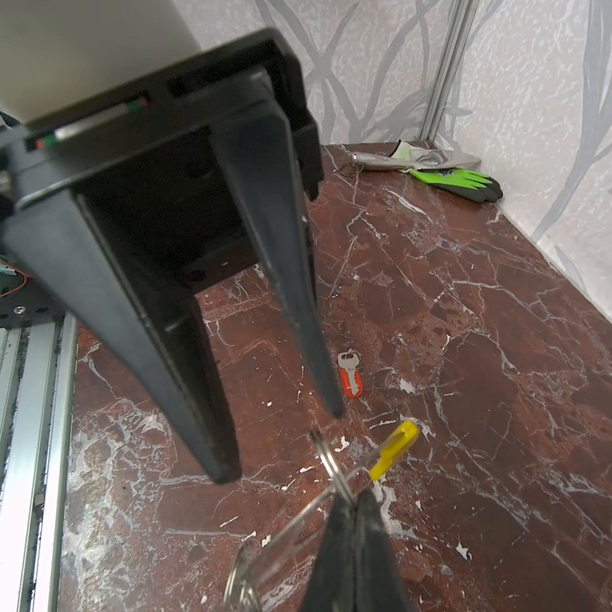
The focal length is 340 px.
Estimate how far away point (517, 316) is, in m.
0.511
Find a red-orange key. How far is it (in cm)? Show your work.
Location: (347, 360)
Endpoints: (347, 351), (352, 397)
Size in pixels = √((352 − 347)² + (397 − 351)²) = 46 px
True size ≈ 5.4 cm
Depth = focal length × true size / size in pixels = 340 × 5.4 / 46 = 39.9 cm
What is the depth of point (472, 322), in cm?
48.8
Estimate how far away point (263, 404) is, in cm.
36.6
